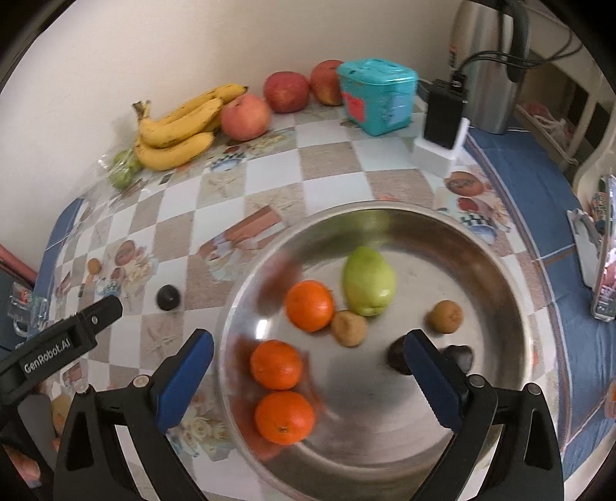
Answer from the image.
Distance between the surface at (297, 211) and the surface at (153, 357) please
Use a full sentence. Taking depth into account, the surface at (297, 211) and the surface at (153, 357) are 21.0 cm apart.
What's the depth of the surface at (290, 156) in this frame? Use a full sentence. The surface at (290, 156) appears at a camera distance of 26.1 cm.
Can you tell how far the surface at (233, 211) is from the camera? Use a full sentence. The range from the camera to the surface at (233, 211) is 24.2 cm.
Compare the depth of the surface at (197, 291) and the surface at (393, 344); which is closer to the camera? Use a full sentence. Of the surface at (197, 291) and the surface at (393, 344), the shallower in depth is the surface at (393, 344).
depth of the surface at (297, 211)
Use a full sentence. The surface at (297, 211) lies at roughly 22.4 cm from the camera.
